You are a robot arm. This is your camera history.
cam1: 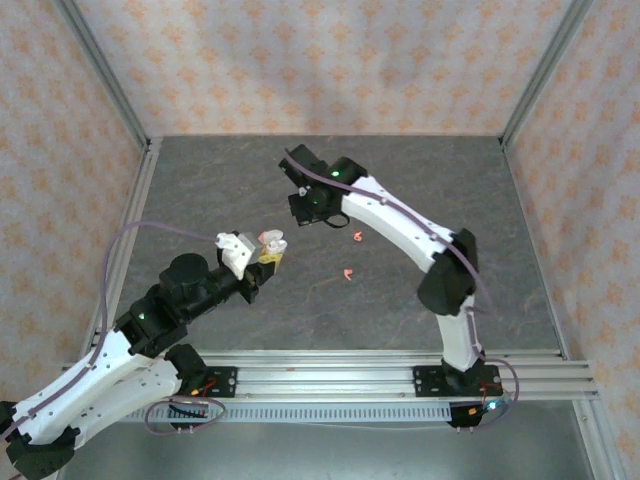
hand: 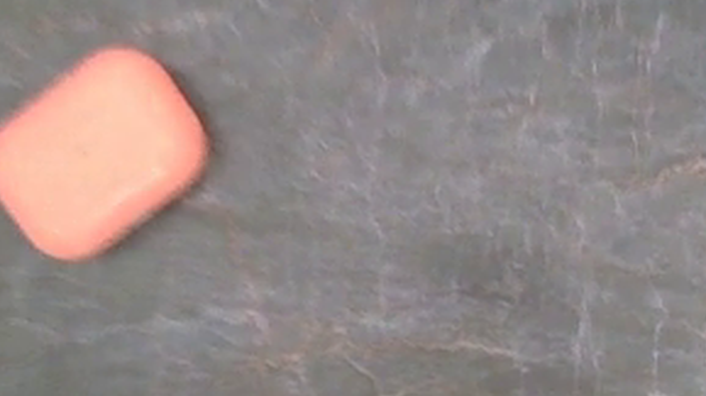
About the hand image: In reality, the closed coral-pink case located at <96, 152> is 6.0 cm wide.
